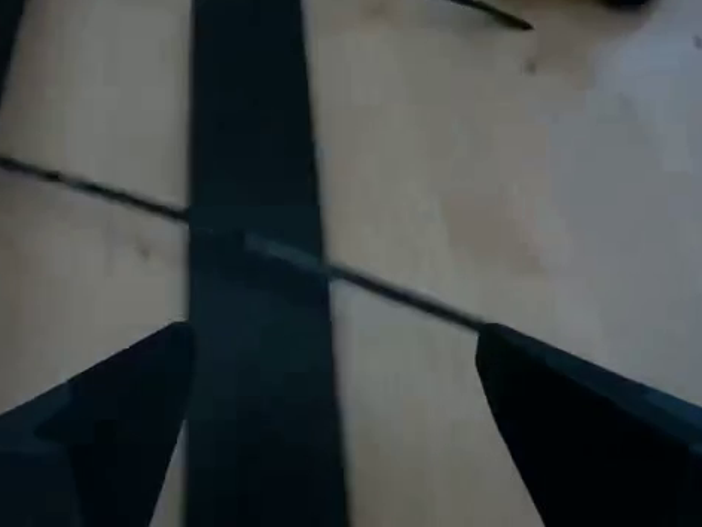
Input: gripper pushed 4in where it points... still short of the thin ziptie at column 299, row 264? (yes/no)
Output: no
